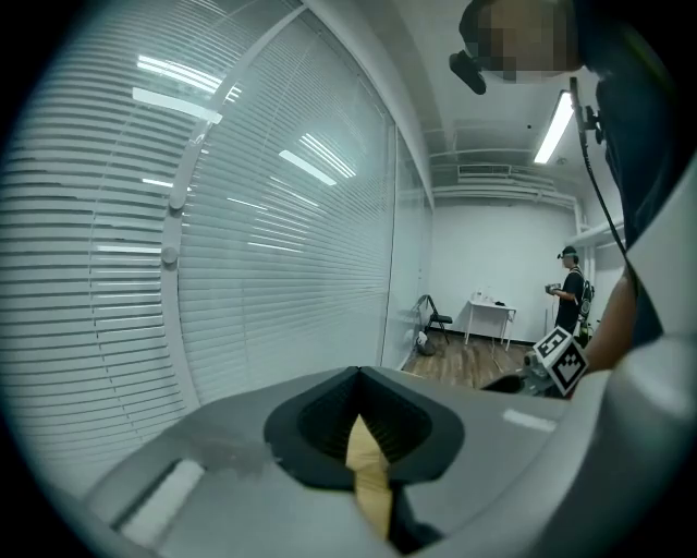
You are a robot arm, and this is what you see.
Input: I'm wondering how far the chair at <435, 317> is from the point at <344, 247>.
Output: I get 2.672 meters.
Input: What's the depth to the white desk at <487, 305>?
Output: That's 2.405 meters.
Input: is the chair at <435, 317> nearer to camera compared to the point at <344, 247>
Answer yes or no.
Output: no
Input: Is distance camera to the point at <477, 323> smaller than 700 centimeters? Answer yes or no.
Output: yes
